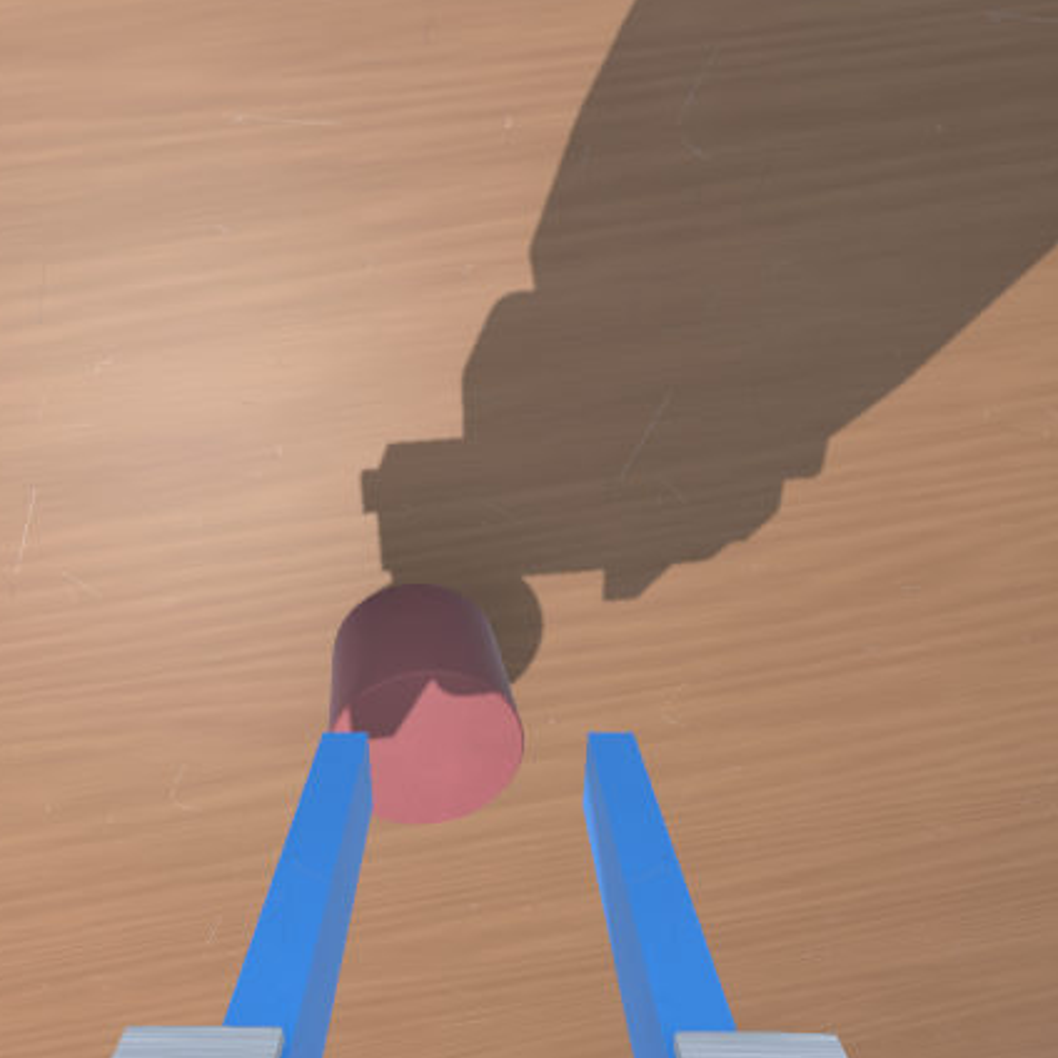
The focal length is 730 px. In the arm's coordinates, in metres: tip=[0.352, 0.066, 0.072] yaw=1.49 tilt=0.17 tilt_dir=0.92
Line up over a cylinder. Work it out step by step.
Cylinder: at (425, 702)
Where the gripper would land: (465, 709)
Offset right in the image ~ -0.010 m
Offset up in the image ~ 0.003 m
Image right, in the arm's axes = (cos(yaw), sin(yaw)) = (cos(1.49), sin(1.49)) = (0.081, 0.997)
Image up, in the arm's axes = (-sin(yaw), cos(yaw)) = (-0.997, 0.081)
Move = offset right * image right + offset up * image up = -0.010 * (0.081, 0.997) + 0.003 * (-0.997, 0.081) = (-0.004, -0.010) m
Goal = tip + move = (0.352, 0.066) + (-0.004, -0.010) = (0.348, 0.056) m
Distance to move = sqrt((-0.004)**2 + (-0.010)**2) = 0.011 m
Lined up already (within 0.02 m)? 0.011 < 0.02, so yes
